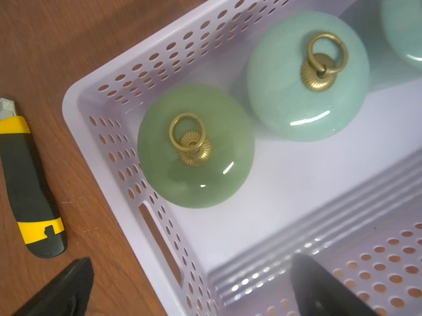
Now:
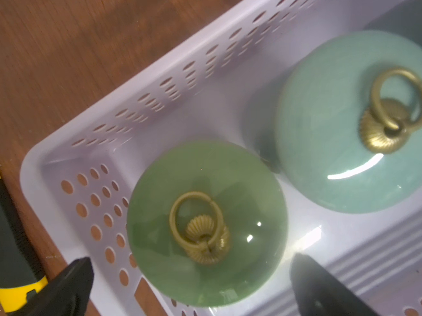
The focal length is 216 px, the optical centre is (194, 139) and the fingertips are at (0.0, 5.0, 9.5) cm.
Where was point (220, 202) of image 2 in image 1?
[204, 122]
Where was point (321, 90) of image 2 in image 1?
[276, 49]
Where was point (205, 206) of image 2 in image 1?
[194, 124]
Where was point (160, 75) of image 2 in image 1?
[165, 39]
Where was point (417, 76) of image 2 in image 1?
[338, 38]
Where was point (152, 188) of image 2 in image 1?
[158, 113]
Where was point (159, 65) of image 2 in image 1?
[166, 30]
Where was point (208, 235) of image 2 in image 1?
[195, 142]
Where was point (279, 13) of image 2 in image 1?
[256, 4]
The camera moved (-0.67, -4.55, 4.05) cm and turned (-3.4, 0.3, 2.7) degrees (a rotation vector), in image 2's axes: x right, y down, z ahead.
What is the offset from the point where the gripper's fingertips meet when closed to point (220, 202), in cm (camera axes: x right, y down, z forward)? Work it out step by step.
Same point in image 1: (204, 122)
Lens distortion: small
Corrected for the turn = (204, 122) rotated by (3.4, -0.3, -2.7) degrees = (202, 109)
Disparity in y = 109 − 202 = -93 px
Pixels from centre = 109 − 139 = -30 px
Depth = (focal length × move down − pixels from centre × move ahead) / disparity = (216 × (-4.55) − (-30) × 4.05) / (-93) = (-982.8 − (-121.5)) / (-93) = -861.3 / (-93) = 9.3 cm
Right of the camera ≈ 1.1 cm
Down from the camera ≈ 2.5 cm
Offset = (right, down, depth) − fingertips = (1.1, 2.5, 9.3) − (0.0, 5.0, 9.5) = (1.1, -2.5, -0.2) cm
Would the fingertips close on that exact spot? no
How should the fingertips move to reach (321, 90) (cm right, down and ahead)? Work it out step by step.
Same point in image 1: (276, 49)
Lens distortion: small
Corrected for the turn = (276, 49) rotated by (3.4, -0.3, -2.7) degrees = (272, 30)
Disparity in y = 30 − 90 = -60 px
Pixels from centre = 30 − 139 = -109 px
Depth = (focal length × move down − pixels from centre × move ahead) / disparity = (216 × (-4.55) − (-109) × 4.05) / (-60) = (-982.8 − (-441.45)) / (-60) = -541.35 / (-60) = 9.0 cm
Right of the camera = (x − centre x) × depth / focal length = (321 − 194) × 9.0 / 216 = 5.3 cm
Down from the camera = (y − centre y) × depth / focal length = (90 − 139) × 9.0 / 216 = -2.0 cm
Offset = (right, down, depth) − fingertips = (5.3, -2.0, 9.0) − (0.0, 5.0, 9.5) = (5.3, -7.0, -0.5) cm
Would the fingertips close on that exact spot? no
